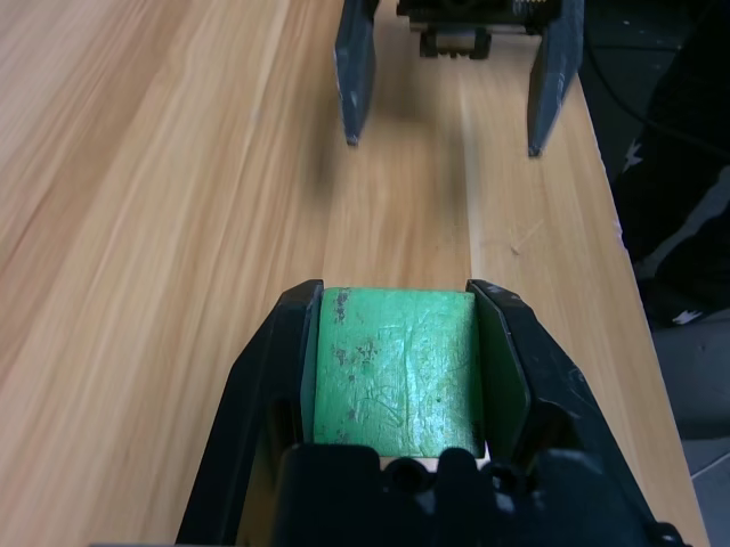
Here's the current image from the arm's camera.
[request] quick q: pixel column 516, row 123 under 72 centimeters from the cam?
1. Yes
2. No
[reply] 1
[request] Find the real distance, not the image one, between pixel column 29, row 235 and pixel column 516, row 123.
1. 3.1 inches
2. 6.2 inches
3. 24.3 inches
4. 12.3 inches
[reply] 4
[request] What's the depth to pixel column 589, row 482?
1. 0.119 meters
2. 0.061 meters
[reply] 2
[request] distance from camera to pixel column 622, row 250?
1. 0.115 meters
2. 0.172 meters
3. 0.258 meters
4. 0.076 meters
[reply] 3
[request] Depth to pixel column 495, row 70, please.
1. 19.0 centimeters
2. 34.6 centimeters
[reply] 2
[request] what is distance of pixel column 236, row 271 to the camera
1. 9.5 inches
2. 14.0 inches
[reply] 1
